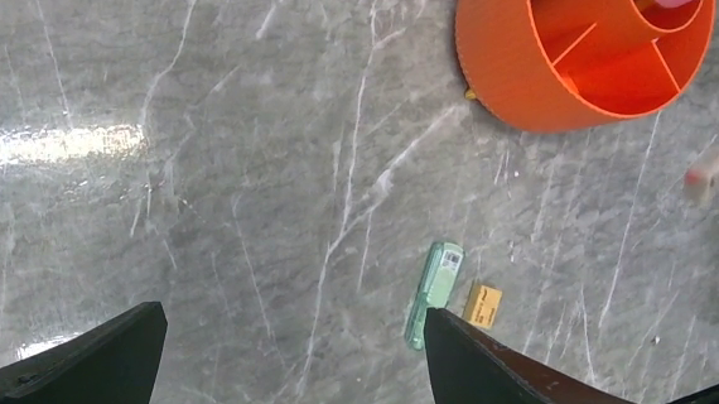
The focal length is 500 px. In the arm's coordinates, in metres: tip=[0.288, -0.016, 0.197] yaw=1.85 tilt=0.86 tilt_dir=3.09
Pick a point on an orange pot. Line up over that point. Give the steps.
Orange pot: at (583, 59)
Going straight down, the gripper lands at: (207, 261)
Error right in the image: about 0.242 m
Error up in the image: about 0.137 m
Image right, in the arm's axes = (cos(yaw), sin(yaw)) = (cos(1.85), sin(1.85)) = (-0.276, 0.961)
Image up, in the arm's axes = (-sin(yaw), cos(yaw)) = (-0.961, -0.276)
Move = error right * image right + error up * image up = 0.242 * (-0.276, 0.961) + 0.137 * (-0.961, -0.276) = (-0.198, 0.195) m
New position = tip + move = (0.288, -0.016) + (-0.198, 0.195) = (0.090, 0.179) m
Length of the move = sqrt((-0.198)^2 + 0.195^2) = 0.278 m
Lined up to begin with (within 0.02 m)? 0.278 >= 0.02, so no
